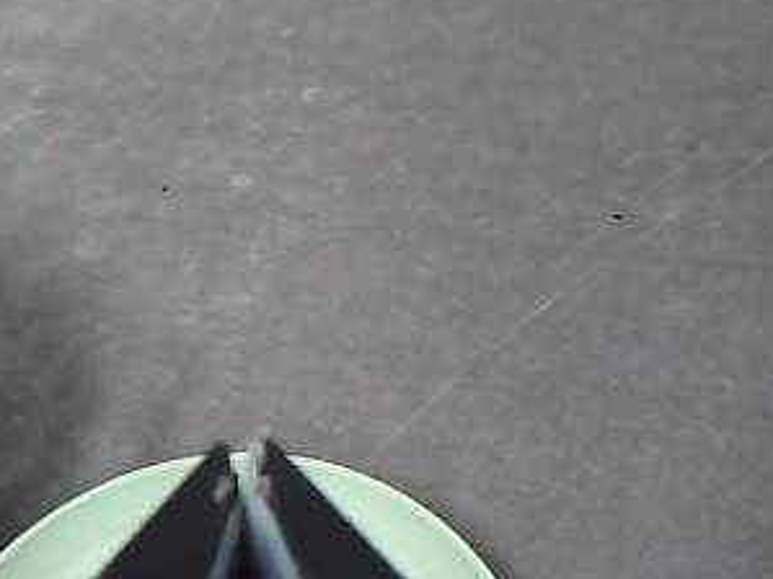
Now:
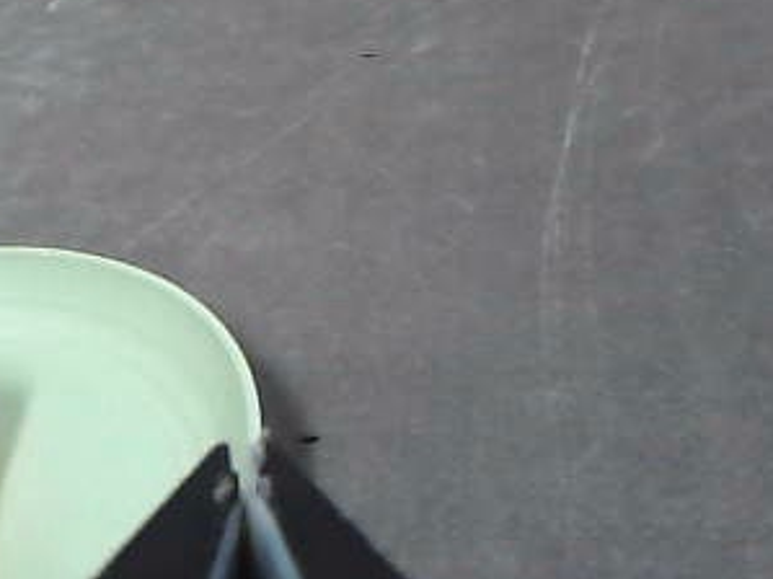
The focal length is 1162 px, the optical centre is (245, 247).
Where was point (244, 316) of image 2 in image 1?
[510, 544]
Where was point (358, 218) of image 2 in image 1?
[611, 437]
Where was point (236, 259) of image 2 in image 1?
[499, 469]
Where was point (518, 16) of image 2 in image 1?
[770, 188]
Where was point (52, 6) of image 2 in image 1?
[307, 96]
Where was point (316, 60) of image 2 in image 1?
[567, 215]
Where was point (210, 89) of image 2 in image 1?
[465, 239]
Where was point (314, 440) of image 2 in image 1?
out of view
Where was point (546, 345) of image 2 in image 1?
out of view
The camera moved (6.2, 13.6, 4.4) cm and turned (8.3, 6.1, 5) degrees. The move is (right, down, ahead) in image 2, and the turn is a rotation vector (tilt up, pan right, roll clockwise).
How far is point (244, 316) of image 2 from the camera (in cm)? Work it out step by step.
Match in image 1: (510, 544)
Lens distortion: small
Corrected for the turn = (510, 544) rotated by (-8.3, -6.1, -5) degrees = (425, 703)
Disparity in y = 703 - 316 = 387 px
Pixels from centre = 703 - 247 = 456 px
Depth = (focal length · move down - pixels from centre · move ahead) / disparity = (1162 · 13.6 - 456 · 4.4) / 387 = (15803.2 - 2006.4) / 387 = 13796.8 / 387 = 35.7 cm
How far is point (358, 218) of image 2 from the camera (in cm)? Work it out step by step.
Match in image 1: (611, 437)
Lens distortion: small
Corrected for the turn = (611, 437) rotated by (-8.3, -6.1, -5) degrees = (511, 579)
Disparity in y = 579 - 218 = 361 px
Pixels from centre = 579 - 247 = 332 px
Depth = (focal length · move down - pixels from centre · move ahead) / disparity = (1162 · 13.6 - 332 · 4.4) / 361 = (15803.2 - 1460.8) / 361 = 14342.4 / 361 = 39.7 cm
